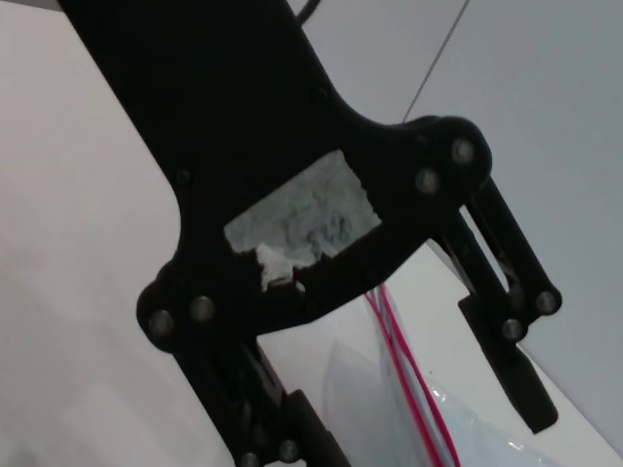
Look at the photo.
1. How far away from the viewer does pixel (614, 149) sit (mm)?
Estimated at 467 millimeters.
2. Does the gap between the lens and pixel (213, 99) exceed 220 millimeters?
no
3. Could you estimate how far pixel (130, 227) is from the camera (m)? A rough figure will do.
That's 0.43 meters.
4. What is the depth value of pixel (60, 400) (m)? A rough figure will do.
0.32 meters from the camera.
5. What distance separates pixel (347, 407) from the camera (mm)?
It's roughly 405 millimeters from the lens.
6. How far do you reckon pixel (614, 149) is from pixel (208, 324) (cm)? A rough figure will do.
My estimate is 43 centimeters.
